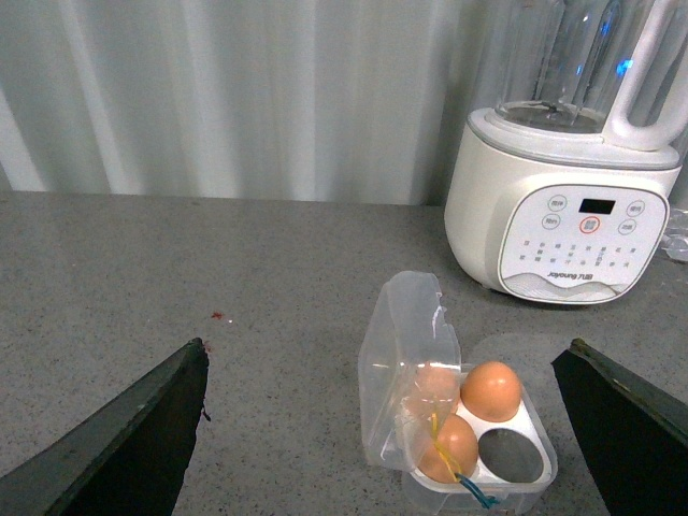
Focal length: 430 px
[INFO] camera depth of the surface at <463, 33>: 57.0 centimeters
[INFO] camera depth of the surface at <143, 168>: 65.4 centimeters
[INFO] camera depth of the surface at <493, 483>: 25.2 centimeters
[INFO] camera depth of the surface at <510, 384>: 29.7 centimeters
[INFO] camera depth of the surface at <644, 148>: 39.2 centimeters
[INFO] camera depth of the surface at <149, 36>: 55.9 centimeters
